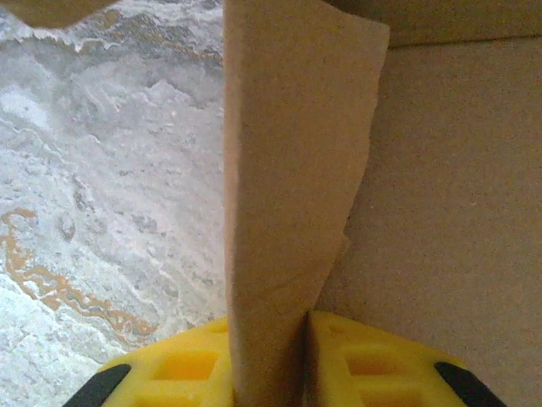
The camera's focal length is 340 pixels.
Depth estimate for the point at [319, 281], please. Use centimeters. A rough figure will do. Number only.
8
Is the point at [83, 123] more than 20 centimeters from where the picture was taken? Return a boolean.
False
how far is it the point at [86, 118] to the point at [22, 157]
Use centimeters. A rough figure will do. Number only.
2
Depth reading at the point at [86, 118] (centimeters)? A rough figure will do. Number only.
10
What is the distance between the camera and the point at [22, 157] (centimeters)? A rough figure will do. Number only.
10
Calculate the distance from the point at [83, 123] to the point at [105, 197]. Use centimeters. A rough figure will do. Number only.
2
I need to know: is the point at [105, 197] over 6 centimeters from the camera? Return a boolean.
True
